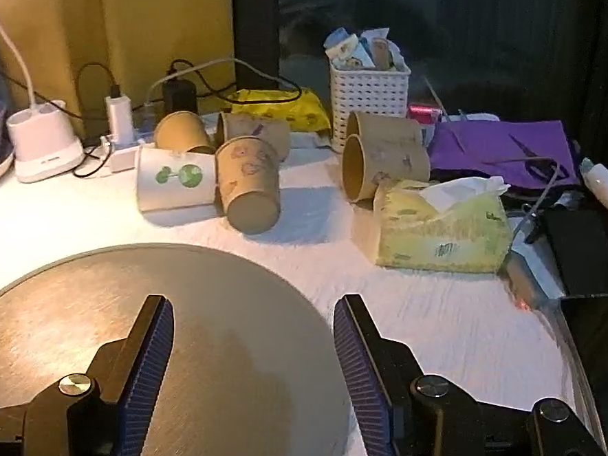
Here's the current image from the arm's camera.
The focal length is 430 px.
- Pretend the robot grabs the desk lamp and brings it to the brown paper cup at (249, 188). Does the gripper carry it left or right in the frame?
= right
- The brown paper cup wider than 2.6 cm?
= Yes.
